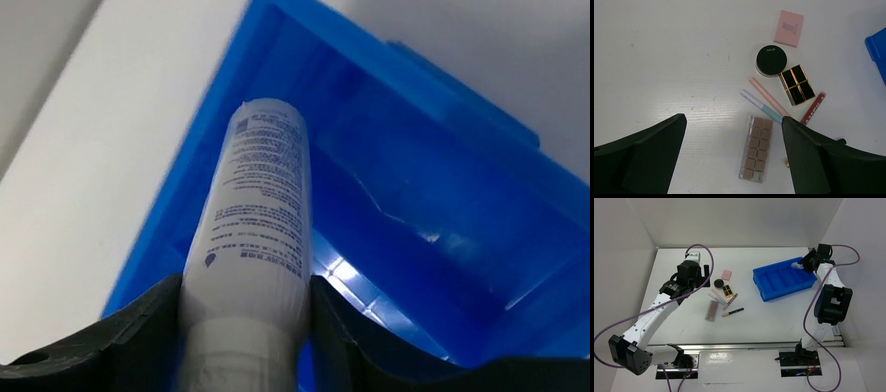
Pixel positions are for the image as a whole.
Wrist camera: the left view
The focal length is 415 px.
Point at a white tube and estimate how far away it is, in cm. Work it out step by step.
Position in the image: (253, 245)
Edges: (182, 280), (308, 295)
Apparent size = sqrt((308 - 182)^2 + (295 - 280)^2) = 127 px
Physical size: about 4.0 cm
Distance from the camera = focal length * physical size / apparent size = 415 * 4.0 / 127 = 13.1 cm
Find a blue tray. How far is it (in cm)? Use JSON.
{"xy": [464, 245], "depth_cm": 23.4}
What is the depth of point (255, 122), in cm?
17.8
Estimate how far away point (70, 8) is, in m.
0.359
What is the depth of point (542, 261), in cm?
21.5
